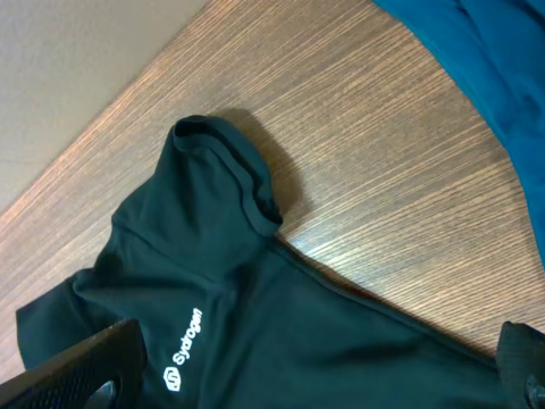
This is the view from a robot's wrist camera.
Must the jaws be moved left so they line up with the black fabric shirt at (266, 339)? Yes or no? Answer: Yes.
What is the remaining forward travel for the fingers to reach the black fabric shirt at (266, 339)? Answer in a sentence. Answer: The forward offset of the black fabric shirt at (266, 339) from the gripper's fingertips along the tool axis is 0.163 m.
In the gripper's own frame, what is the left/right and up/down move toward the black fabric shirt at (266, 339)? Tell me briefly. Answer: Move the gripper 0.054 m left and 0.162 m down.
